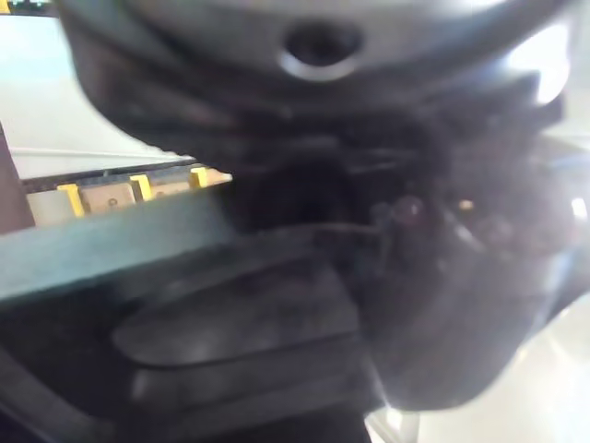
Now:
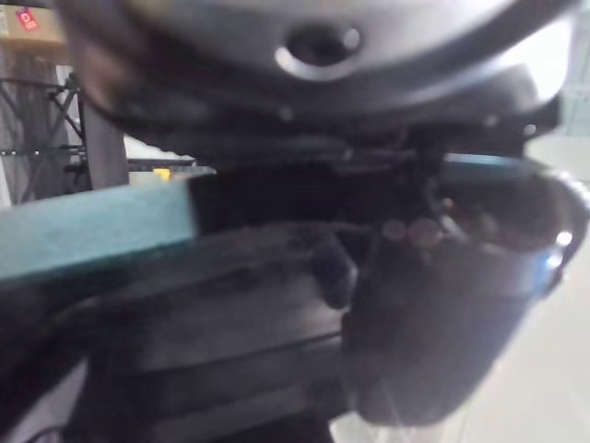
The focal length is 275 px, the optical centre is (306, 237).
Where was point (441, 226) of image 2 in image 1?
moved
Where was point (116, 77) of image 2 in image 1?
on the gripper
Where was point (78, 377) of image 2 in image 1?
out of view
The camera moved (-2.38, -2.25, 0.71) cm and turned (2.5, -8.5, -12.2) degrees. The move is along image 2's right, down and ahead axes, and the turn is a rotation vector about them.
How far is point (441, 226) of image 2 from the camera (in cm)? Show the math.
Same point in image 1: it moved, so can't triangulate
Estimated depth ≈ 5.7 cm
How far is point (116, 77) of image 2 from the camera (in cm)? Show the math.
Same point in image 1: it moves with the camera, so can't triangulate
Estimated depth ≈ 4.3 cm
